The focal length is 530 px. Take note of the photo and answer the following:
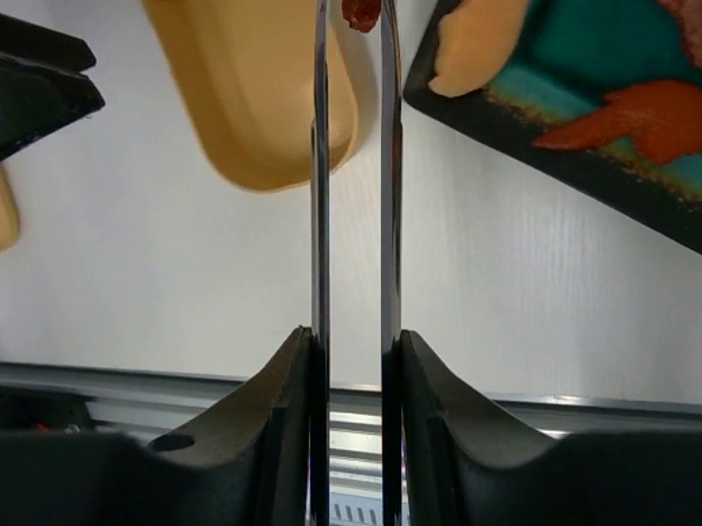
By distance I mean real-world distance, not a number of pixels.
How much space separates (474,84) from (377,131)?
70 millimetres

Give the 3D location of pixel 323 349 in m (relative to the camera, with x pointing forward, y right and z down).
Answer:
(0.132, -0.007, 0.022)

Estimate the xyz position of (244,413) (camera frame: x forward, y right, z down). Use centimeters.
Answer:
(8.7, -1.7, 2.5)

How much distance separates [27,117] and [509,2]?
0.697 ft

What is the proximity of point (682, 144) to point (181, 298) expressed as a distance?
35.7 centimetres

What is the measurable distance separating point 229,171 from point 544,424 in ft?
0.87

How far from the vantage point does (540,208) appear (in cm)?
30.6

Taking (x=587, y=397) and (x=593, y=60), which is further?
(x=587, y=397)

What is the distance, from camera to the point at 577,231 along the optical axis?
0.998 ft

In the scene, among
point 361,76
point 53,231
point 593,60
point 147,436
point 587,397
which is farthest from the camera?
point 147,436

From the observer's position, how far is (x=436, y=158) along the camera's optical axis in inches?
12.41

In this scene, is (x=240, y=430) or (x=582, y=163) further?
(x=582, y=163)

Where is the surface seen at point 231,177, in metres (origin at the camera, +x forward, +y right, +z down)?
(0.319, -0.071, -0.051)

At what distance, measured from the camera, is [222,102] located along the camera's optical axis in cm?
33.6

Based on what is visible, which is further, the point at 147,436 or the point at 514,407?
the point at 147,436

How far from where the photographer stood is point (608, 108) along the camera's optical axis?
25.5 cm

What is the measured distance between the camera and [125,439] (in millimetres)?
35

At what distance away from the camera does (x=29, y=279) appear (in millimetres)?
487

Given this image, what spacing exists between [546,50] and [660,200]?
0.09 meters

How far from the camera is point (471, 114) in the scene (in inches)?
10.91

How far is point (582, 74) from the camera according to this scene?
26.2cm

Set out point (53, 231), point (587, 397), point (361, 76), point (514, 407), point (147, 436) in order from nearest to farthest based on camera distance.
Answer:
point (361, 76) < point (587, 397) < point (514, 407) < point (53, 231) < point (147, 436)

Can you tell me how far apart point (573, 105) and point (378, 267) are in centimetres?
15.5
